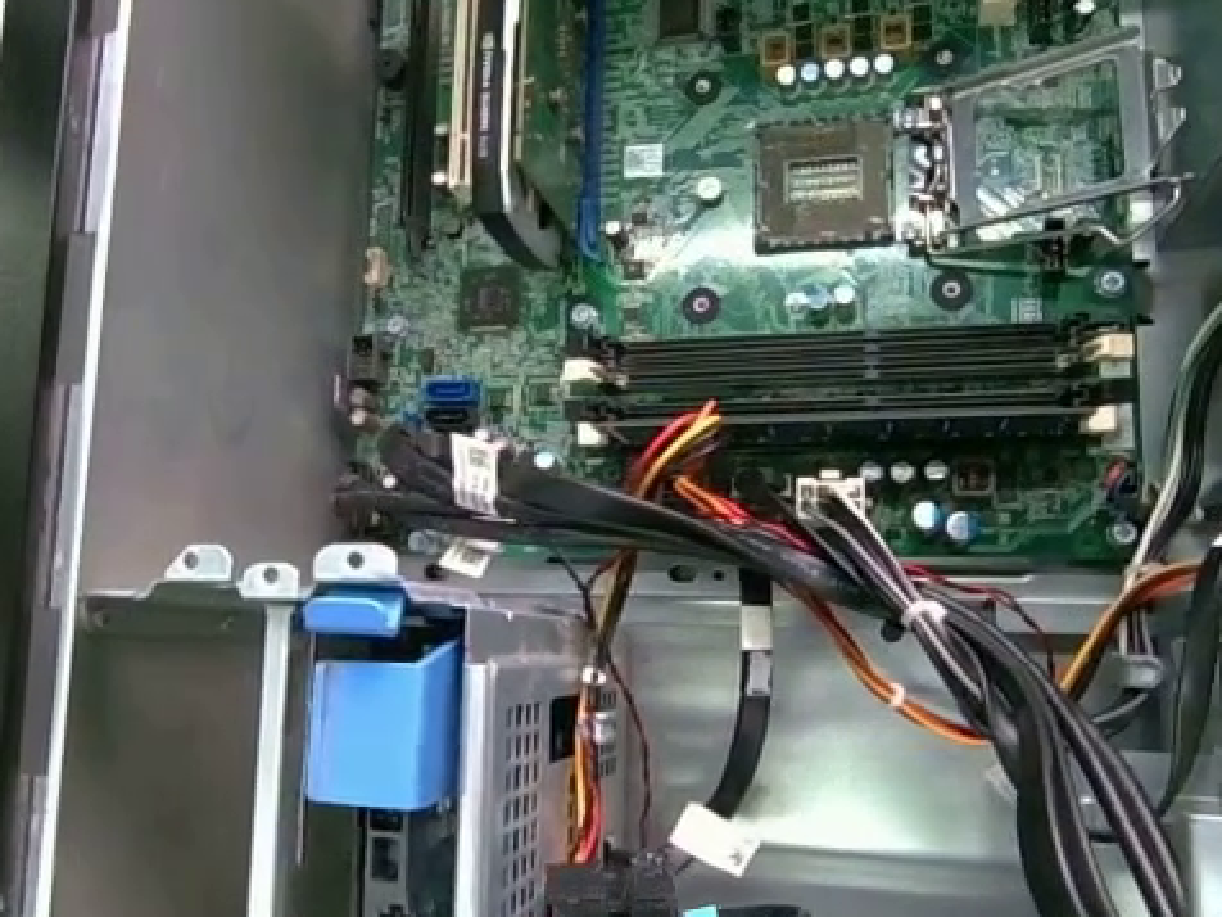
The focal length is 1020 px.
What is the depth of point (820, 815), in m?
0.308
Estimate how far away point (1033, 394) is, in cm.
28.5
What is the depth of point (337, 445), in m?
0.339
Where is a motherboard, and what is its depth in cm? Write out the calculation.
Location: (768, 150)
Opposite edges: (370, 223), (1135, 223)
Size in pixels = 1135 - 370 = 765 px
Actual size ≈ 24.0 cm
Distance = focal length · actual size / size in pixels = 1020 · 24.0 / 765 = 32.0 cm
